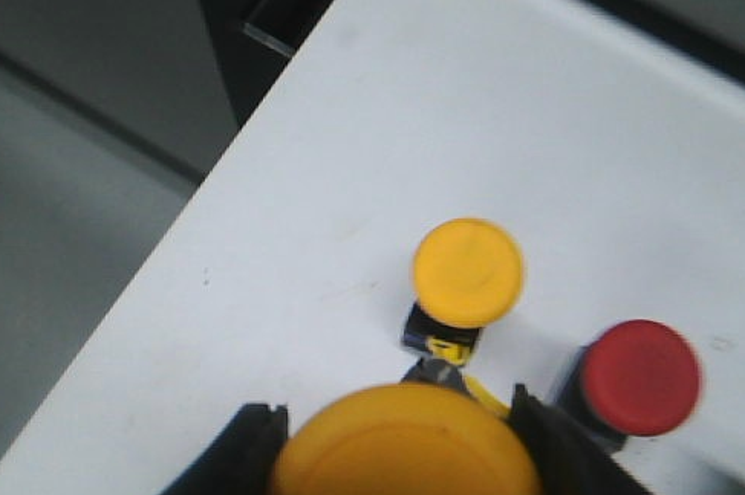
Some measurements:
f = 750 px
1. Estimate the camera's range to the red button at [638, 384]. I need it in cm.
Roughly 23.4 centimeters.
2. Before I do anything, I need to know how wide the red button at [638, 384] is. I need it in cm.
About 3.6 centimeters, judging by the image.
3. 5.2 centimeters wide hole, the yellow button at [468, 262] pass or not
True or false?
true
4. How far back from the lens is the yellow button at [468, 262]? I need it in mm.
Approximately 243 millimeters.
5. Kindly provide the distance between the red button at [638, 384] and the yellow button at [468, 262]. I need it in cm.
The distance is about 6.5 centimeters.
